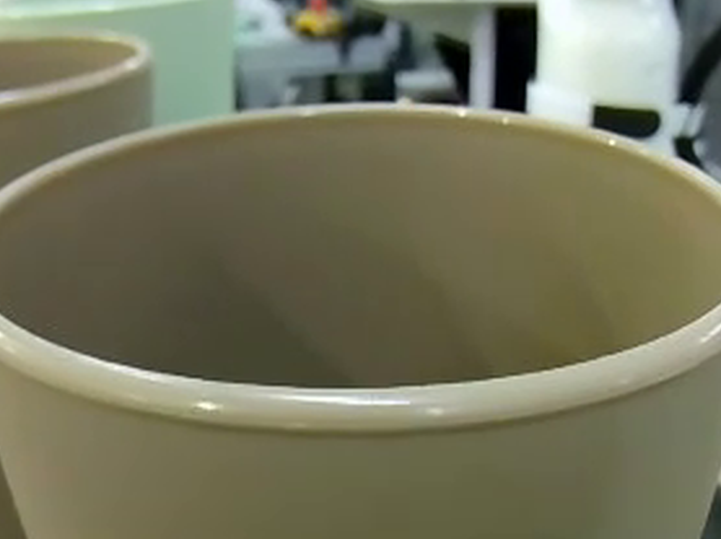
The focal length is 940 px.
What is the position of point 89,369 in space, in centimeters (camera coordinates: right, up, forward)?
(-1.8, -0.7, 6.2)

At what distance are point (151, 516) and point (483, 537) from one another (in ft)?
0.08

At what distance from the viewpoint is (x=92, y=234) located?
10.6cm

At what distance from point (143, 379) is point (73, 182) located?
0.05 metres

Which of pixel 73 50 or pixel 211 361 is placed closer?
pixel 211 361

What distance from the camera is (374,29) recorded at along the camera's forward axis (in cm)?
214.3

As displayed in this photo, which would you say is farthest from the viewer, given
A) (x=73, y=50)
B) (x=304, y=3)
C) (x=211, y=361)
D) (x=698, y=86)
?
(x=304, y=3)

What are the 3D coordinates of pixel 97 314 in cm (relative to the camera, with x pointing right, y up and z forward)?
(-3.0, -0.5, 10.7)

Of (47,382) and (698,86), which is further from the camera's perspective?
(698,86)

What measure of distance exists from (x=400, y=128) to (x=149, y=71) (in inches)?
3.12

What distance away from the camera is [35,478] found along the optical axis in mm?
71

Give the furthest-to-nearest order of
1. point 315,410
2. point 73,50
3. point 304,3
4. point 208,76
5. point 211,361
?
point 304,3 > point 208,76 > point 73,50 > point 211,361 > point 315,410

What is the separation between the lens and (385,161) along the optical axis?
4.78 inches

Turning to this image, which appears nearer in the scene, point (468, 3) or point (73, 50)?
point (73, 50)

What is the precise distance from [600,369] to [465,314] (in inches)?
2.45

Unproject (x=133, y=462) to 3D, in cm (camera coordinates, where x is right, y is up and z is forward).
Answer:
(-1.5, -1.3, 6.2)

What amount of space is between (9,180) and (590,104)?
0.60 meters

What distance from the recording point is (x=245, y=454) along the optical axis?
59 mm

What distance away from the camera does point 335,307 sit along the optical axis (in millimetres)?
126

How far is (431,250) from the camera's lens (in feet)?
0.41

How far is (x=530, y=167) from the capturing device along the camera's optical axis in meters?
0.12

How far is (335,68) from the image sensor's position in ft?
6.87

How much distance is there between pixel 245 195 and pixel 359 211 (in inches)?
0.59
